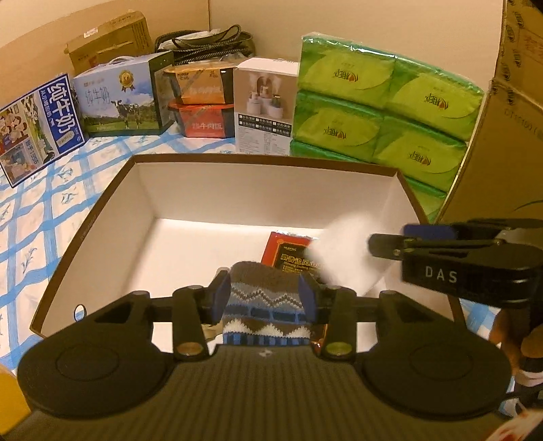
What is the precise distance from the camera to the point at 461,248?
111 millimetres

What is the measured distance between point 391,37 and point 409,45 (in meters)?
0.072

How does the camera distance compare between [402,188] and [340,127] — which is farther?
[340,127]

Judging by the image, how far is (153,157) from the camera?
0.294 meters

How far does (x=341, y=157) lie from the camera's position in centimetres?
36.6

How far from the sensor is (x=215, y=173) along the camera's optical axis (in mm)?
303

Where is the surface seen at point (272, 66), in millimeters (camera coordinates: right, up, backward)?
(11, 255, -382)

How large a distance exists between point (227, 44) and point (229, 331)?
120.4cm

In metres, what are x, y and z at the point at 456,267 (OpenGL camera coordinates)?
(0.102, -0.028, -0.105)

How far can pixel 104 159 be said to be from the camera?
0.507m

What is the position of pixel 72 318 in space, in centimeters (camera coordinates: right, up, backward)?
(-18.5, -9.9, -17.5)

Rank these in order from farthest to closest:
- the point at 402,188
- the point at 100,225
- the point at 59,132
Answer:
the point at 59,132, the point at 402,188, the point at 100,225

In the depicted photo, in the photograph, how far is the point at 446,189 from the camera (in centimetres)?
30.2

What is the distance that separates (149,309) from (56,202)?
50.9cm

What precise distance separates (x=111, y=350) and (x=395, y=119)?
14.45 inches

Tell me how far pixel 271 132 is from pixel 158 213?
9.51 inches

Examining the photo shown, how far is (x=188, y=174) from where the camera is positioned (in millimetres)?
306

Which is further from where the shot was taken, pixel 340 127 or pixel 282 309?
pixel 340 127

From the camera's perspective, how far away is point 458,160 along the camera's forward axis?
0.891 feet

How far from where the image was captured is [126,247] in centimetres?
28.6

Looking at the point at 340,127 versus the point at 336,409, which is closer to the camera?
the point at 336,409

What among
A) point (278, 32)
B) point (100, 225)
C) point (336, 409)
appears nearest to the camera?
point (336, 409)

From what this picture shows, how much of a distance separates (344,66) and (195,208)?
28.6cm
